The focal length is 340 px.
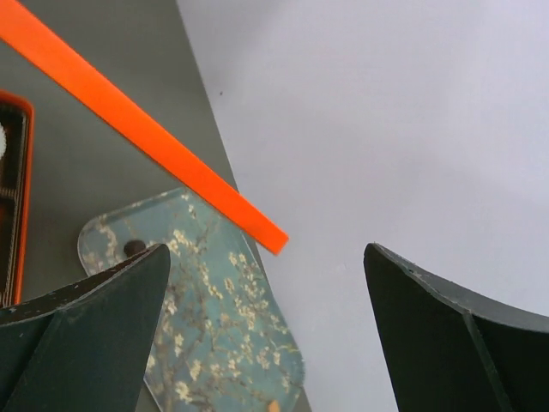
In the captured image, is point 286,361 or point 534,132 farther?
point 286,361

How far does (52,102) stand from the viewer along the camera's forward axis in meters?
0.449

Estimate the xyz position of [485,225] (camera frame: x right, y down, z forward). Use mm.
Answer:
(324, 25, 510)

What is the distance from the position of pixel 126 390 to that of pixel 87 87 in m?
0.134

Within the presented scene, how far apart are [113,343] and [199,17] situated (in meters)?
0.828

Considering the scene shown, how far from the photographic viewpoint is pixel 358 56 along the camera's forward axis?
0.587m

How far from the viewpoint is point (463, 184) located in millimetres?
521

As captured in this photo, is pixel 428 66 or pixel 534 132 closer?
pixel 534 132

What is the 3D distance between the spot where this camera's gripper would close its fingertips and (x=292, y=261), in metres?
0.549

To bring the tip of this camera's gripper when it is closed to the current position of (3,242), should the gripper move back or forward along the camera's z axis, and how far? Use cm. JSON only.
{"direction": "forward", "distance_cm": 17.9}

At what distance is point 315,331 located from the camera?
0.677m

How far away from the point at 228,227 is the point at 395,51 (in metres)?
0.430

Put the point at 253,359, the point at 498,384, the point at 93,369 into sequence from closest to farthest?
the point at 498,384
the point at 93,369
the point at 253,359

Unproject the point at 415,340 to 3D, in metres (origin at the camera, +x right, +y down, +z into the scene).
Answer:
(0.042, 0.039, 0.098)

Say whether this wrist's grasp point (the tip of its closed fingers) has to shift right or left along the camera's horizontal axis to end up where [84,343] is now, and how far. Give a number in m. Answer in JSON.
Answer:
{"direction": "left", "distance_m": 0.043}

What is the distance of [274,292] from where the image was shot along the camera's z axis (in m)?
0.718

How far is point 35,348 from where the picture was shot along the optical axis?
0.065 metres

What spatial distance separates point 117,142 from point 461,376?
1.782ft

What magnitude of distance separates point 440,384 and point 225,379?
1.679ft

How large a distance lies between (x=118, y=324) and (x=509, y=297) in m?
0.576

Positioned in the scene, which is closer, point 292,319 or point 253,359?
point 253,359

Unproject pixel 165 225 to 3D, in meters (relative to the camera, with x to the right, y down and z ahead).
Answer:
(-0.174, 0.026, 0.534)

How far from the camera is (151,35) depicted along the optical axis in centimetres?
66.7

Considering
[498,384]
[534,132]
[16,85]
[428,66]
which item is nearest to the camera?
[498,384]

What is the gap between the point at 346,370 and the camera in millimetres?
649

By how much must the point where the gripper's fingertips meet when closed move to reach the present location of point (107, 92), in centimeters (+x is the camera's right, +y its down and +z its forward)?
(-7.8, -7.7, 1.5)

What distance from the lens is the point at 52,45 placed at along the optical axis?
5.88 inches
